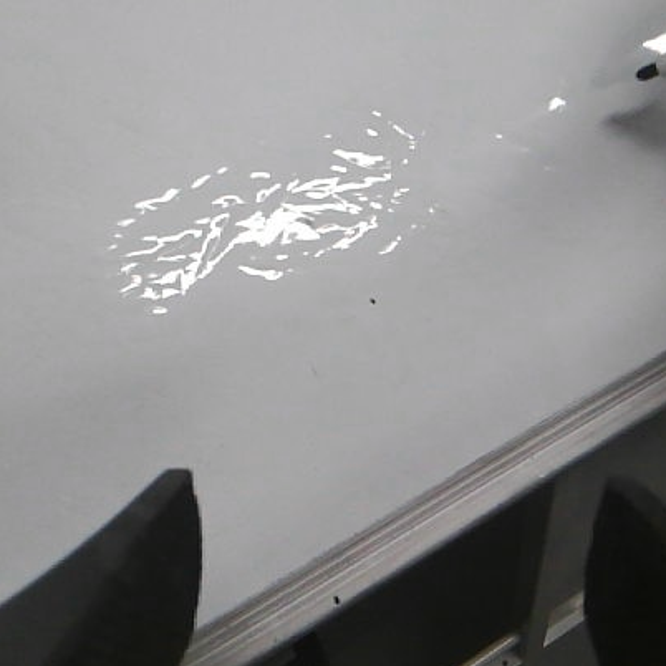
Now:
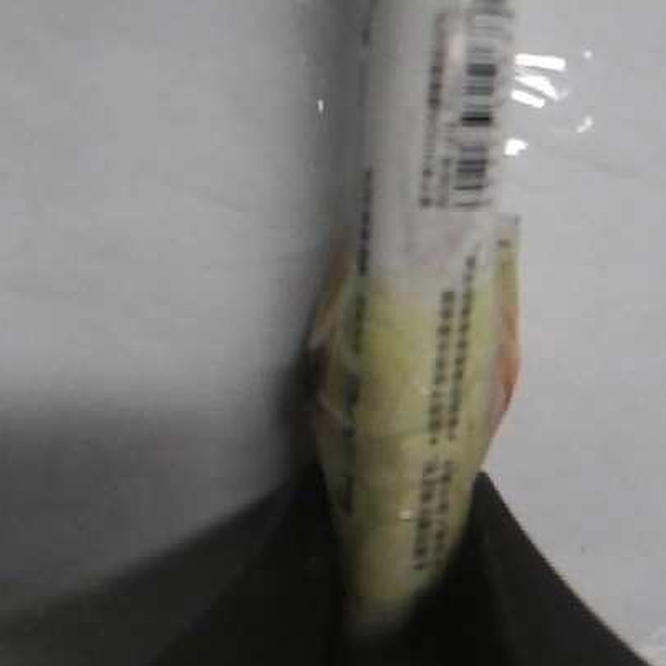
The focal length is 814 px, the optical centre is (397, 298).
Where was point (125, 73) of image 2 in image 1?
out of view
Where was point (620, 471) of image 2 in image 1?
[220, 393]
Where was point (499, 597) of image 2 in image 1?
on the gripper
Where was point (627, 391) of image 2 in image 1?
[203, 353]
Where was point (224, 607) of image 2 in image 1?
on the gripper
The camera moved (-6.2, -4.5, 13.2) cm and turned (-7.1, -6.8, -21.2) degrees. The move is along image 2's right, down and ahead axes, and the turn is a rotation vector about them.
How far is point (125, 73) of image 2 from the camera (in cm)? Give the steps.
Same point in image 1: out of view, so can't triangulate
Depth by eye ≈ 9.9 cm
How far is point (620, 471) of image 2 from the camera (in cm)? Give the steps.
Same point in image 1: (220, 393)
Lens distortion: small
With the camera's turn undone = (220, 393) rotated by (7.1, 6.8, 21.2) degrees = (314, 242)
Parallax in x = 314 − 620 = -306 px
Pixels from centre = 314 − 397 = -83 px
Depth = (focal length × move right − pixels from centre × move ahead) / parallax = (814 × (-6.2) − (-83) × 13.2) / (-306) = (-5046.8 − (-1095.6)) / (-306) = -3951.2 / (-306) = 12.9 cm
